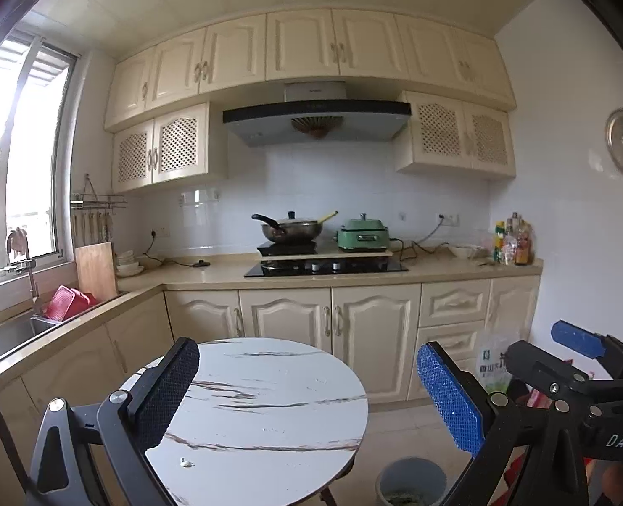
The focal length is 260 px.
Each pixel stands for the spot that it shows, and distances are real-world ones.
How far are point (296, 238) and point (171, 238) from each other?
42.07 inches

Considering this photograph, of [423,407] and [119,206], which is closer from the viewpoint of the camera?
[423,407]

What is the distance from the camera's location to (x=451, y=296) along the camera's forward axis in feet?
4.141

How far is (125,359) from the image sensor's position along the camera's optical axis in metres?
0.844

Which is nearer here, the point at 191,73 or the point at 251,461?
the point at 251,461

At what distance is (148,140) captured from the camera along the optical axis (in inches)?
56.90

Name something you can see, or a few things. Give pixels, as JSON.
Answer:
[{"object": "small pale scrap", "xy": [186, 462]}, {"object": "round white marble-pattern table", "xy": [264, 407]}, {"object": "sink", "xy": [3, 339]}, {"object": "grey-blue bin", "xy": [411, 488]}]

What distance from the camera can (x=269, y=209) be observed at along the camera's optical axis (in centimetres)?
180.4

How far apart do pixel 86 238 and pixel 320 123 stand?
5.048 feet

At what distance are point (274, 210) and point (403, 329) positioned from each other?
1127mm

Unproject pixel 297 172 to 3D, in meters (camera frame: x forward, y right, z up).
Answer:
(1.770, -0.094, 0.549)

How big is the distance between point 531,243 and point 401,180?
3.206ft

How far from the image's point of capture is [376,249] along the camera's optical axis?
1371mm

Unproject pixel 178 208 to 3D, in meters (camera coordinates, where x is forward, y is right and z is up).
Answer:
(1.821, -1.005, 0.347)

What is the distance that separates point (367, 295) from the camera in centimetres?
129.3

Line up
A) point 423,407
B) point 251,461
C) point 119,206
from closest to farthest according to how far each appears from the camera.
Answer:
point 251,461
point 423,407
point 119,206

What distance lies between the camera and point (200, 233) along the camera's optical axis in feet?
6.022

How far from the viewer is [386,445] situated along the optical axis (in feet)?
3.083
